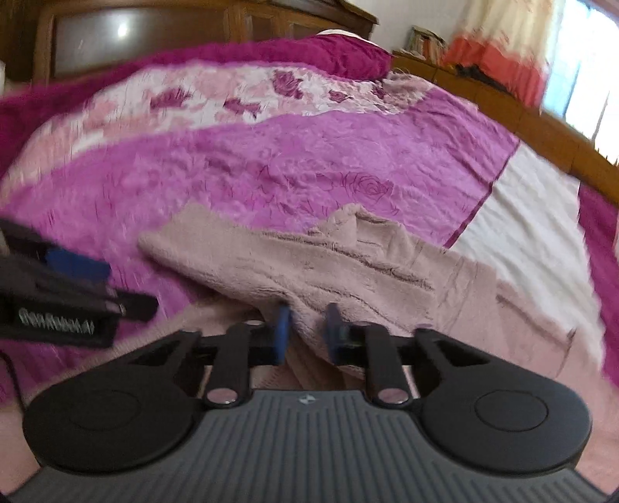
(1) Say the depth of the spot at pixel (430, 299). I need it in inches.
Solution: 7.2 in
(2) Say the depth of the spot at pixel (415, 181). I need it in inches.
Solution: 18.2 in
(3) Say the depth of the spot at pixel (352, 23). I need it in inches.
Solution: 56.6 in
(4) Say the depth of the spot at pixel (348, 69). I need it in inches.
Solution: 38.8 in
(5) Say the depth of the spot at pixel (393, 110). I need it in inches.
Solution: 36.2 in
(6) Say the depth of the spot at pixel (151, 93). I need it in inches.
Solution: 18.4 in
